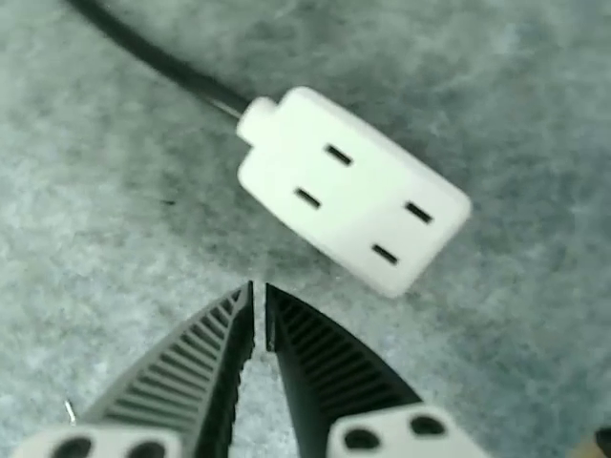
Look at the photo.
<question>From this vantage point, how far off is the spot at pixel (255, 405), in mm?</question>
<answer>Around 130 mm.</answer>
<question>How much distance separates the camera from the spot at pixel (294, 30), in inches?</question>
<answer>Around 3.8 in.</answer>
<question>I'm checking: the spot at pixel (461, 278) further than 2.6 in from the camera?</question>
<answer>Yes.</answer>
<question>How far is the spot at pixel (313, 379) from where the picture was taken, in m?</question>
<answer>Around 0.087 m.</answer>
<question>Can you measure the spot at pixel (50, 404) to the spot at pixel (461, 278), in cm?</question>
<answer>Around 13.1 cm.</answer>
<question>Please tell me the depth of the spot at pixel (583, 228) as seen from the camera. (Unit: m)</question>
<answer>Around 0.112 m.</answer>
